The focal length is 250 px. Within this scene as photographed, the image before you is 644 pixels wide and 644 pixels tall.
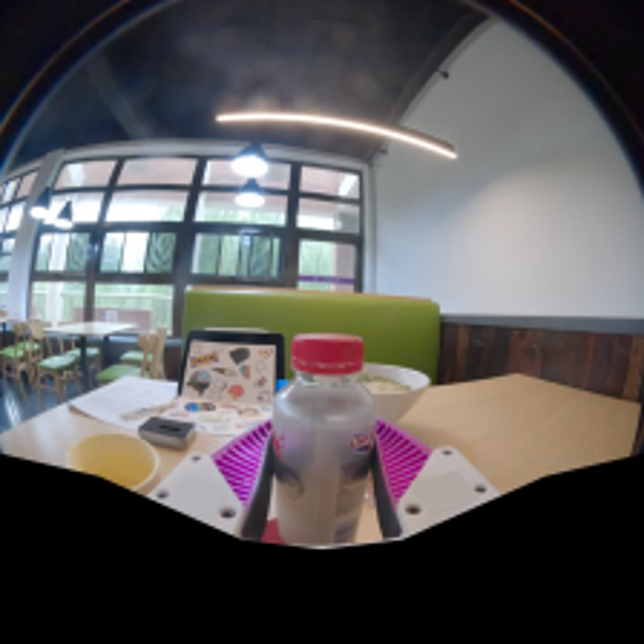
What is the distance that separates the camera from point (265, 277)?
9.699 ft

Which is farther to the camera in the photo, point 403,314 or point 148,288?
point 148,288

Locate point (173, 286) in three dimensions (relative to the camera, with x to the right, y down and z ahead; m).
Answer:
(-1.802, -0.416, 2.623)

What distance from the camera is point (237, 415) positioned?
0.427 m

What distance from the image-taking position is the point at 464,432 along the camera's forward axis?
355 mm

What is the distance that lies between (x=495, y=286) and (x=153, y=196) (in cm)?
371.6

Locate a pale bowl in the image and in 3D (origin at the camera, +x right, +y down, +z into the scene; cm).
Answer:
(389,378), at (12.6, 11.0, 46.1)

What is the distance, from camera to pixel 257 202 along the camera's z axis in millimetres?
2192

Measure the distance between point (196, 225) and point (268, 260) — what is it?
3.403 feet

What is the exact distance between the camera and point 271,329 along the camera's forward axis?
110.7 cm

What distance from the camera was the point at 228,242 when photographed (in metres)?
2.808

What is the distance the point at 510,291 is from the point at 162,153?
4.028 metres

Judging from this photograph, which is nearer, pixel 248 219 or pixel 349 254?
pixel 248 219

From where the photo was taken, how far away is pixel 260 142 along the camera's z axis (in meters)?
2.596

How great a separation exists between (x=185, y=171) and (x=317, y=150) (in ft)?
5.964

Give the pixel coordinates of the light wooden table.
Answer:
(533, 426)

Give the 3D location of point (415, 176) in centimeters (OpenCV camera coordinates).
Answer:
(83.6, -130.9, 190.2)

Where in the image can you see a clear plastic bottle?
(326,447)

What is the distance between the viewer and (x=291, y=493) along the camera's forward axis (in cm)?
10.2

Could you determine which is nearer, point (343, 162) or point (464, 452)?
point (464, 452)

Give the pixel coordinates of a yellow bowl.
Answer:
(113, 458)
